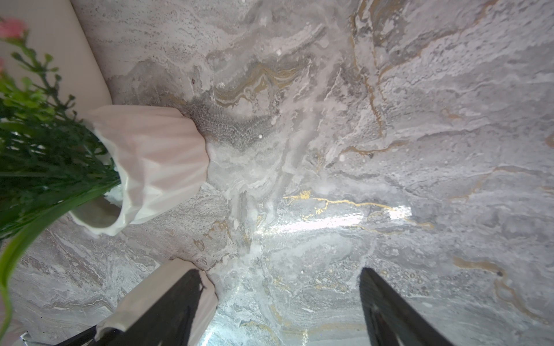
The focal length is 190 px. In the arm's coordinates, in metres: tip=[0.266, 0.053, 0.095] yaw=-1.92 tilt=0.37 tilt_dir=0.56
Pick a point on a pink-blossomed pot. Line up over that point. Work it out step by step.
Pink-blossomed pot: at (155, 161)
Spot straight below the gripper: (306, 206)
Error right in the image ~ -0.100 m
Error up in the image ~ 0.043 m
Image right, in the arm's axes = (cos(yaw), sin(yaw)) = (cos(-1.92), sin(-1.92)) = (-0.342, -0.940)
Image up, in the arm's axes = (-sin(yaw), cos(yaw)) = (0.940, -0.342)
Move = error right * image right + error up * image up = -0.100 * (-0.342, -0.940) + 0.043 * (0.940, -0.342) = (0.075, 0.079) m
Goal = tip + move = (0.266, 0.053) + (0.075, 0.079) = (0.341, 0.132) m
Distance to move = sqrt(0.075**2 + 0.079**2) = 0.109 m
Lined up before moving (within 0.02 m)? 0.109 >= 0.02, so no
